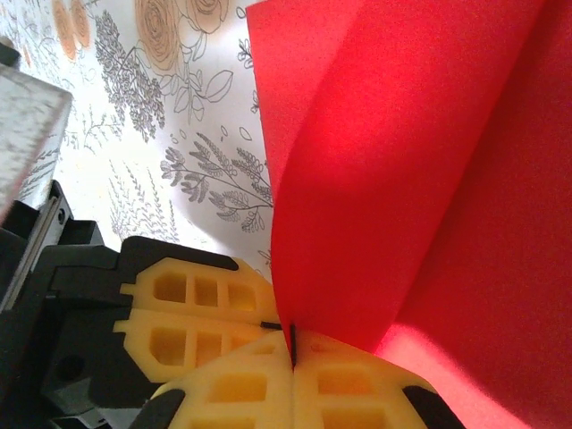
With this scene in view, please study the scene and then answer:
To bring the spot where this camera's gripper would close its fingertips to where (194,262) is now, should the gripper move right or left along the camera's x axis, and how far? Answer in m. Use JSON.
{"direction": "left", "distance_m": 0.033}

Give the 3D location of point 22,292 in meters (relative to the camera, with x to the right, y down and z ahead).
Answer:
(-0.073, 0.022, 0.095)

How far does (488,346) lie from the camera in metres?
0.08

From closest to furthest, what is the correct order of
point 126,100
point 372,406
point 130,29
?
point 372,406
point 130,29
point 126,100

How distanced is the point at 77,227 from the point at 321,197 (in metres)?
0.10

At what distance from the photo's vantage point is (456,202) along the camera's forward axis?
7.4cm

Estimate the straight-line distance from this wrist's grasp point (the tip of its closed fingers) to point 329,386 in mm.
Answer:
24

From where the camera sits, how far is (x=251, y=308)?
11.9 cm

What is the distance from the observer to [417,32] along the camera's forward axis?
6.7cm

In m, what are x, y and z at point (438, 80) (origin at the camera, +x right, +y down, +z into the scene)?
(0.029, -0.026, 0.067)

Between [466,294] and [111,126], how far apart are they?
0.23 metres

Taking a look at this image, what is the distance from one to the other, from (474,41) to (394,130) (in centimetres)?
2.1

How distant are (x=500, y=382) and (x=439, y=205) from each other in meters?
0.04

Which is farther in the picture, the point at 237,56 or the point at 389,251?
the point at 237,56

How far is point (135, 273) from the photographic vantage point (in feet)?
0.34

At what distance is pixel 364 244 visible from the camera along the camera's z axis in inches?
3.45

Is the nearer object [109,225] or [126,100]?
[126,100]

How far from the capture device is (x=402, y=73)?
0.07m

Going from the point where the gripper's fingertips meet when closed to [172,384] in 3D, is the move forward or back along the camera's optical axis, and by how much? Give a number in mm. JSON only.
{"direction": "back", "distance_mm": 28}

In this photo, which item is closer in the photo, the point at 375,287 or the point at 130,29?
the point at 375,287

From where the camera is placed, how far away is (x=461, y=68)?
0.210 ft

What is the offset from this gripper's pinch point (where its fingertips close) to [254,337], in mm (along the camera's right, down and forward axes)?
(-12, 3, 15)

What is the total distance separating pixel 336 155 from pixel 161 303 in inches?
2.60

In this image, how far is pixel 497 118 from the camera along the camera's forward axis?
0.06 metres

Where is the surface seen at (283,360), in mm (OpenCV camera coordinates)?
(-1, 31, 73)

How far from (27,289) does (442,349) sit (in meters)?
0.11

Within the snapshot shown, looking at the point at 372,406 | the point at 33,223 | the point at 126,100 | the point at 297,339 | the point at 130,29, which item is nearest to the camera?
the point at 372,406
